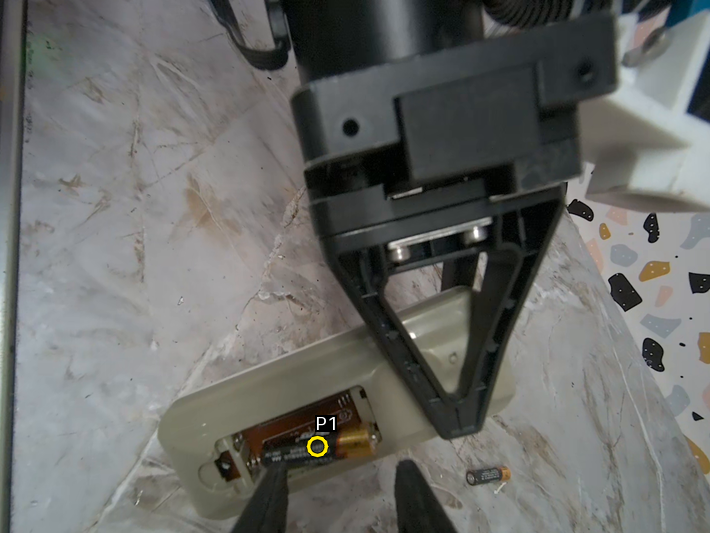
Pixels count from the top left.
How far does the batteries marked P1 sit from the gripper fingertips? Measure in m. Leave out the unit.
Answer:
0.024
